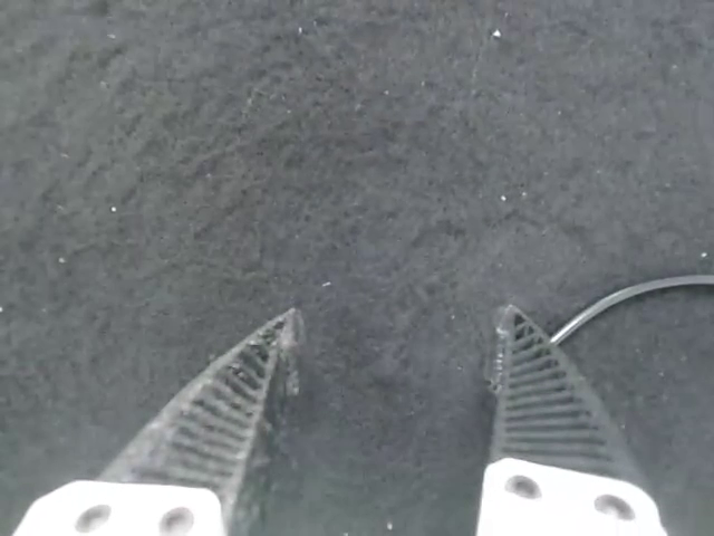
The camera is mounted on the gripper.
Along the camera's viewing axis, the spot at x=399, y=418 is 13.6 centimeters out.
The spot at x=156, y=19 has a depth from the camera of 13.6 centimeters.
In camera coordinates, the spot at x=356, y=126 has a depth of 13.8 centimeters.
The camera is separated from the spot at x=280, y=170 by 13.6 centimeters.
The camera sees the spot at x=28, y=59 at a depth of 13.5 centimeters.
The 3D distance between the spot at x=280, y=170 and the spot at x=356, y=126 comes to 2.4 centimeters.
